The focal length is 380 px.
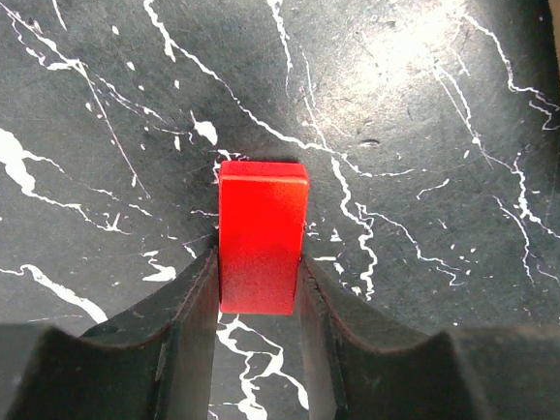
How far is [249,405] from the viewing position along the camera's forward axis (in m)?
0.192

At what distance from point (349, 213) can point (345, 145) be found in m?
0.027

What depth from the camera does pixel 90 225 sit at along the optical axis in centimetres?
13.9

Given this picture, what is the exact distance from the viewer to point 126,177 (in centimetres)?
13.2

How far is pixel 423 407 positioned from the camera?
0.040 metres

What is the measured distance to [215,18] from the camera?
0.113 meters

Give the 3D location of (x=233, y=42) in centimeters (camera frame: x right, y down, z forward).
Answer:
(-1.4, -5.2, 11.6)

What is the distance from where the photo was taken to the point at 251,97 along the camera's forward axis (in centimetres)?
12.4

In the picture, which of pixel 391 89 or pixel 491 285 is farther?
pixel 491 285

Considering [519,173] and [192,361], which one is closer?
[192,361]

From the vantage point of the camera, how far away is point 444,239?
157 mm

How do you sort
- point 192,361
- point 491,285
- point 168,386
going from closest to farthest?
point 168,386 → point 192,361 → point 491,285

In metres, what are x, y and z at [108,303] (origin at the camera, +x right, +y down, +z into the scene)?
(-0.072, 0.039, 0.155)

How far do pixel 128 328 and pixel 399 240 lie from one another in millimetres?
114

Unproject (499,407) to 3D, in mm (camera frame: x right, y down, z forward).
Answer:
(17, 15, 30)

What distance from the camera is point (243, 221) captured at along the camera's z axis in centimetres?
12.6

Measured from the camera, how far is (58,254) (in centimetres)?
14.3

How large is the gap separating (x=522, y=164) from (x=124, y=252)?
15.5cm

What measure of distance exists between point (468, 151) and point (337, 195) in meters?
0.050

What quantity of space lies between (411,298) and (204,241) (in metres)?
0.094

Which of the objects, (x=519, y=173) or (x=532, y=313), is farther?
(x=532, y=313)

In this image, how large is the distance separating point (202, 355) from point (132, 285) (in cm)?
6.8

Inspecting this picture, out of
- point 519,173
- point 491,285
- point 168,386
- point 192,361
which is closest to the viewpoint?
point 168,386
